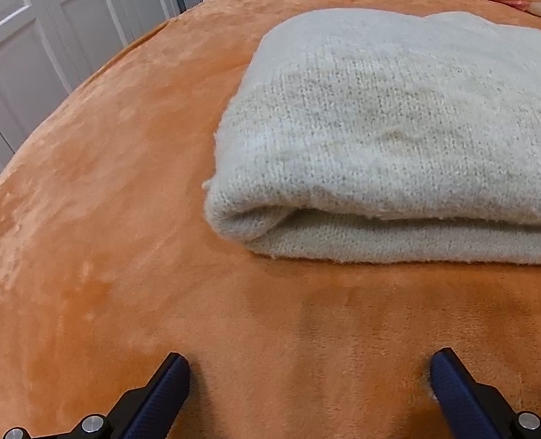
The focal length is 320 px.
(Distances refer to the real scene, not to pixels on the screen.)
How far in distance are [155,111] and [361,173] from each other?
0.224 metres

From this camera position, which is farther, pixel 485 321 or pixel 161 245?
pixel 161 245

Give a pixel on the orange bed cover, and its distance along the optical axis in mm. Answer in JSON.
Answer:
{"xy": [76, 232], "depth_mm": 176}

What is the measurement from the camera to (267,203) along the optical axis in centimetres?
10.4

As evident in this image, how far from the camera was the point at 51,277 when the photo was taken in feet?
0.511

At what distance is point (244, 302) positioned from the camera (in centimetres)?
12.4

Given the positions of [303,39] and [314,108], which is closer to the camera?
[314,108]

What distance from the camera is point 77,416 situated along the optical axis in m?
0.101

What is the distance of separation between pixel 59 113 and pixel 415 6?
580 mm

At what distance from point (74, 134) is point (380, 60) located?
0.307 meters

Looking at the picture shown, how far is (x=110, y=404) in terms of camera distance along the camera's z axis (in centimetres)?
10.4

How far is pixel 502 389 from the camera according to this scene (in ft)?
0.258

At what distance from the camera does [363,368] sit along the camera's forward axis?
0.322 feet

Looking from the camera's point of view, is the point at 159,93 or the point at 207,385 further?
the point at 159,93

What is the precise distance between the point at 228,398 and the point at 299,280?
0.054 meters

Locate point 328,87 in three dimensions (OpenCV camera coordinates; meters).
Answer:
(0.019, -0.048, 0.107)

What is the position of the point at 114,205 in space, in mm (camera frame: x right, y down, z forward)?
(-98, -12, 184)

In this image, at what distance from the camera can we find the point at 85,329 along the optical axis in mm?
129
